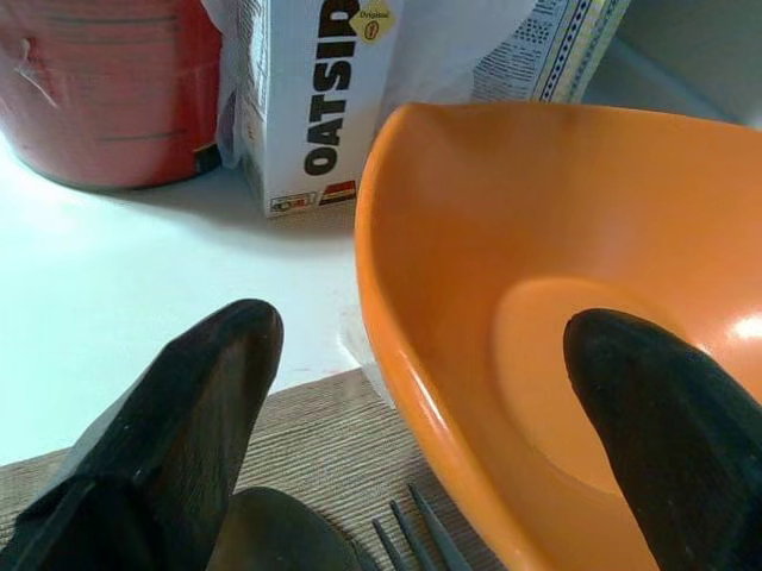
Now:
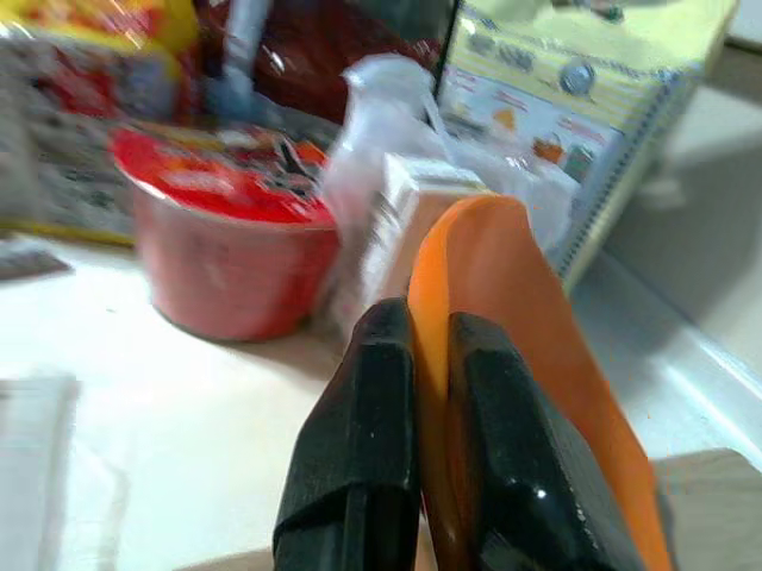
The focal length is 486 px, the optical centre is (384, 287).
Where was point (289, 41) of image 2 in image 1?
out of view
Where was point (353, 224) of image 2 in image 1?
out of view
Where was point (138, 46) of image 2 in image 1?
out of view
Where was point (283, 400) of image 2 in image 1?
[182, 255]
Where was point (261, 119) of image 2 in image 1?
out of view
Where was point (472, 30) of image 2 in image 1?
out of view
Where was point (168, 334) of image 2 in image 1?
[32, 185]
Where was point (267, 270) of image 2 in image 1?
[116, 74]
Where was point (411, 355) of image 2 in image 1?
on the gripper
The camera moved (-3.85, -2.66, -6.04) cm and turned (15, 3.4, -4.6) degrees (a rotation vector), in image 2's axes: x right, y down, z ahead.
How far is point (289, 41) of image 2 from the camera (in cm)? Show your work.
Match in image 1: out of view, so can't triangulate
Depth ≈ 27.9 cm
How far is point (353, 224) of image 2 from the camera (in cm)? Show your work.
Match in image 1: out of view, so can't triangulate
Depth ≈ 21.7 cm
